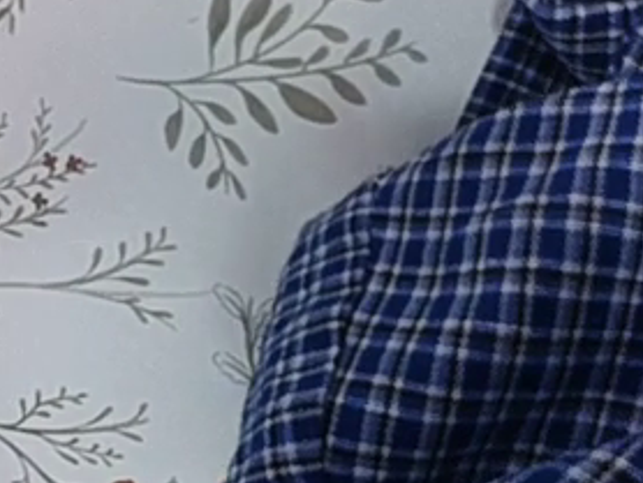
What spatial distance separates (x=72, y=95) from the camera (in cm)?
17.8

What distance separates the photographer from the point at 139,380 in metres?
0.188

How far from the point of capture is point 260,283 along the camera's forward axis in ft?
0.586

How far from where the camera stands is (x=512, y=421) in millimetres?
117

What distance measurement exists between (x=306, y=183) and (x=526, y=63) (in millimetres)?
54

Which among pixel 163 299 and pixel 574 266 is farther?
pixel 163 299

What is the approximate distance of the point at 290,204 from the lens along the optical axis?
17.4 centimetres

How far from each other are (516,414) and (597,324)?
1.9 cm

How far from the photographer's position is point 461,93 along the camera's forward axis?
0.164 meters

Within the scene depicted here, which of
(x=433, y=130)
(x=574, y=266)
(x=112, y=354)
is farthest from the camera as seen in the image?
(x=112, y=354)

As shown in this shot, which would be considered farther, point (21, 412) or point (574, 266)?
point (21, 412)

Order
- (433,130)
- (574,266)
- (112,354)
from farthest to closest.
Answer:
(112,354) > (433,130) > (574,266)

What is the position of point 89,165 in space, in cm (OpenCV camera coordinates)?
(-5.5, -1.8, 18.0)

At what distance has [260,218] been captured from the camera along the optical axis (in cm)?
17.6

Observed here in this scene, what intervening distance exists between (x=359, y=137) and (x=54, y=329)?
0.090 m

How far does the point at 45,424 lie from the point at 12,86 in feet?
0.284

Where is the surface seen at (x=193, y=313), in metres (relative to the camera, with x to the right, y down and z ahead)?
(-0.030, 0.017, 0.183)

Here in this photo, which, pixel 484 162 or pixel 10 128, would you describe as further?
pixel 10 128

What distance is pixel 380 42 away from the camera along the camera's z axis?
16.5 centimetres

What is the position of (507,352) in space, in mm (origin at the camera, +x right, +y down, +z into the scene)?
(28, 17, 116)

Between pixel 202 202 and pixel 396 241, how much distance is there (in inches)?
2.39

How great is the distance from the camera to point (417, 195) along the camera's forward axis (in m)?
0.134
